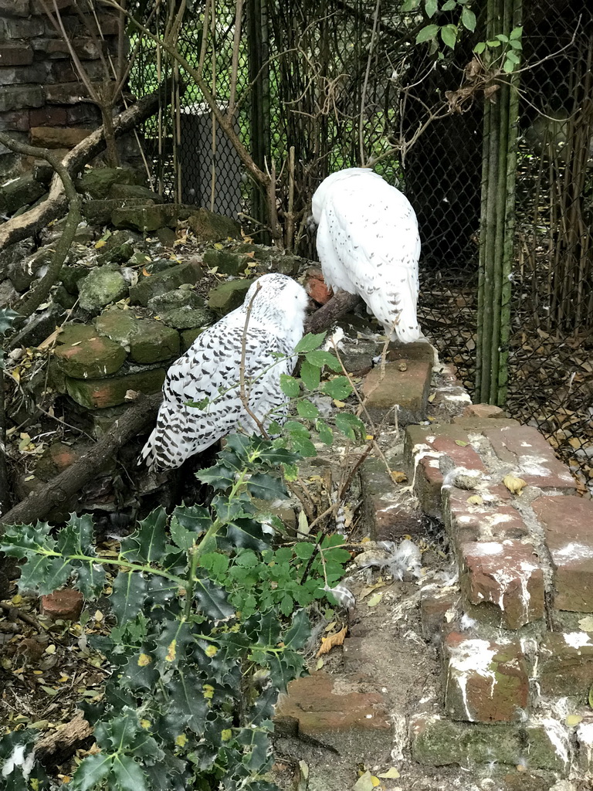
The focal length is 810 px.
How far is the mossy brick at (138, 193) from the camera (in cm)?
500.4
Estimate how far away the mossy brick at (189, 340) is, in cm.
396.5
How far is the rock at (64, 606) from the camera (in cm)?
337.3
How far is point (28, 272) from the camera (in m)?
4.504
